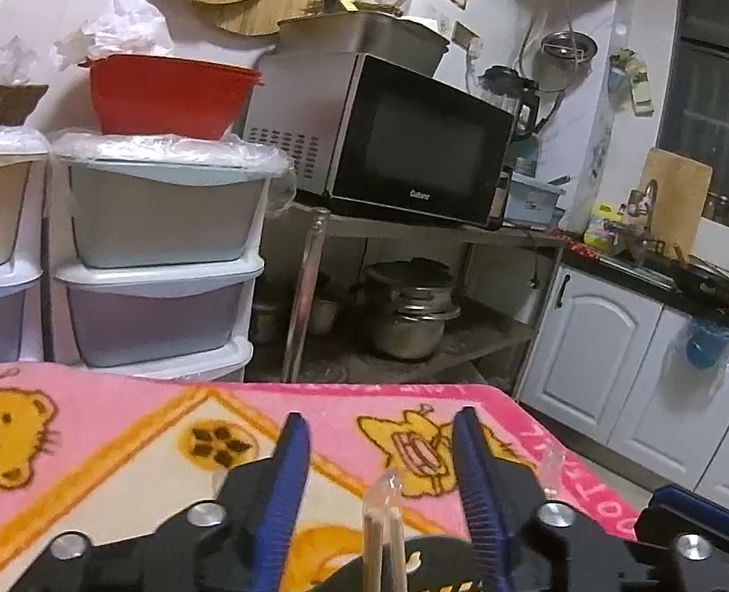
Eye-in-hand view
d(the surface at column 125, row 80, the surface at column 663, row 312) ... 163 centimeters
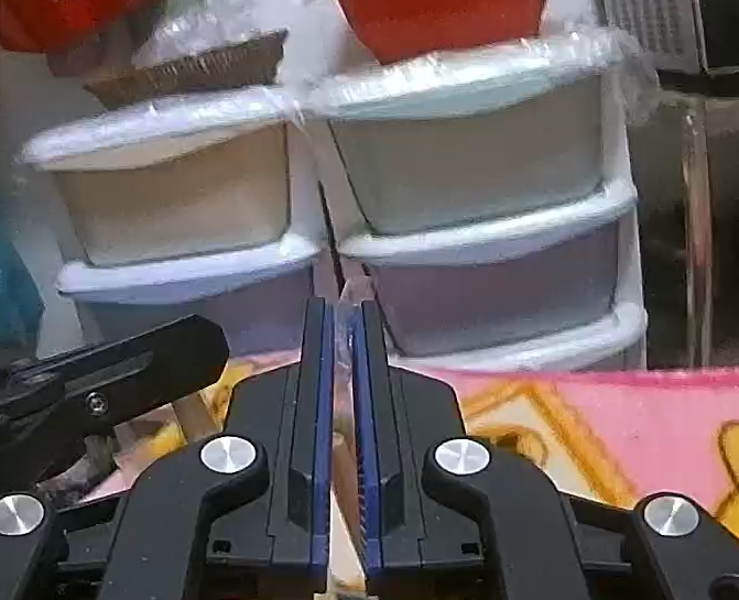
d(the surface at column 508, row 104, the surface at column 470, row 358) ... 30 centimeters
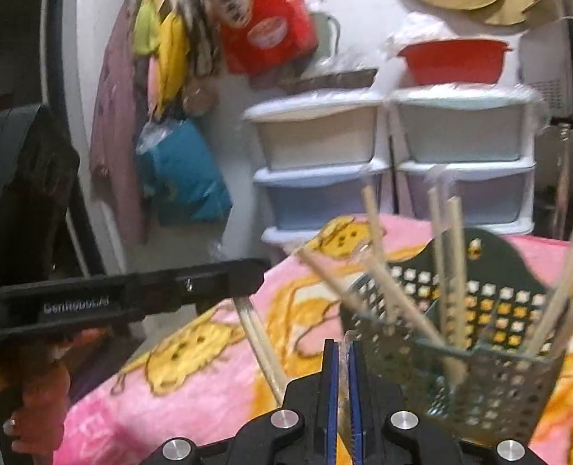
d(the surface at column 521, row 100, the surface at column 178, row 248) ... 125 centimeters
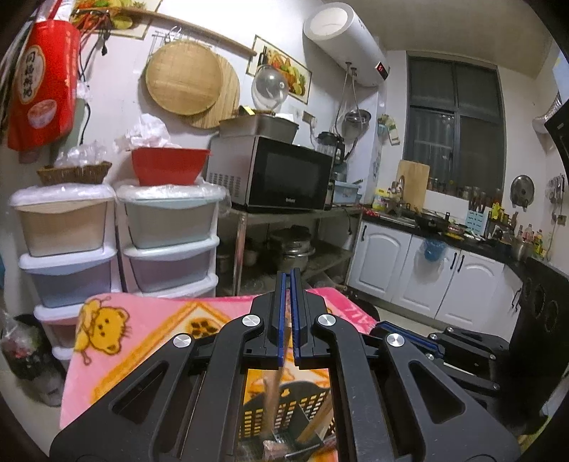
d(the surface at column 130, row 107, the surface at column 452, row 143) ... 260 centimeters
